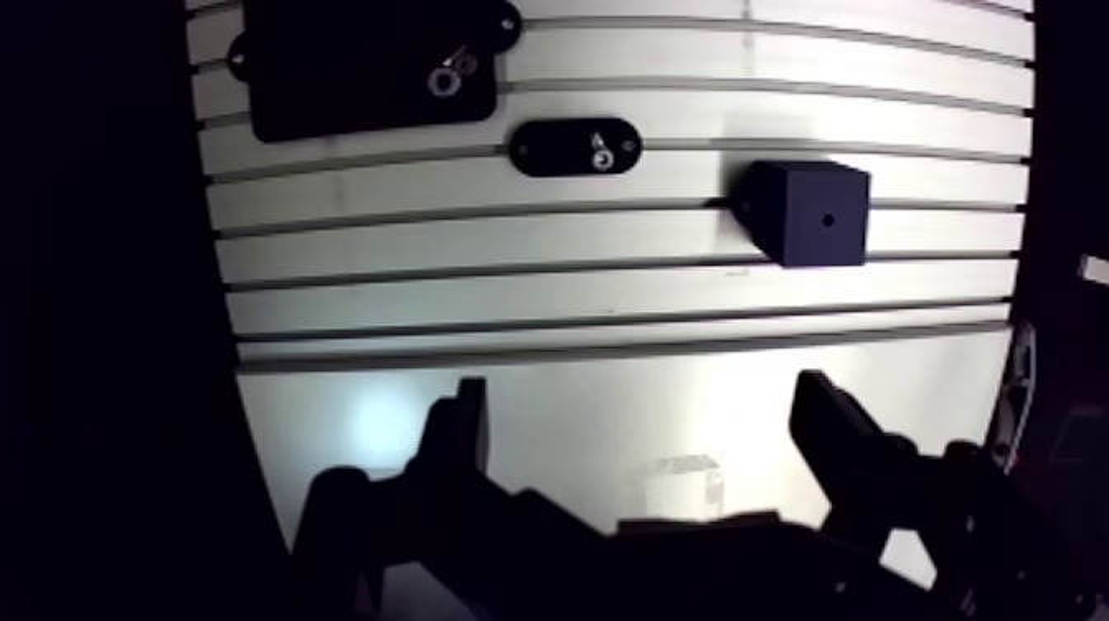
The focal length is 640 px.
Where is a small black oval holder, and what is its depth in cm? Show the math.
Position in the image: (571, 147)
Edge pixels: (507, 149), (642, 144)
Size in the image = √((642 - 507)² + (149 - 144)²) = 135 px
True size ≈ 10.6 cm
Depth = focal length · true size / size in the image = 640 · 10.6 / 135 = 50.3 cm
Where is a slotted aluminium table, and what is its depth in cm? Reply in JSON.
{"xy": [494, 289], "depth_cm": 53.4}
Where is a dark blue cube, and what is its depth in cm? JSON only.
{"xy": [807, 212], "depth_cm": 43.9}
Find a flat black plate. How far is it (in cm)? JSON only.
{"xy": [372, 68], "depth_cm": 46.1}
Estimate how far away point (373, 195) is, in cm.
50.5
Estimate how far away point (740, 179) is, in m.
0.50
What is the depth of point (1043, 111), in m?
0.47
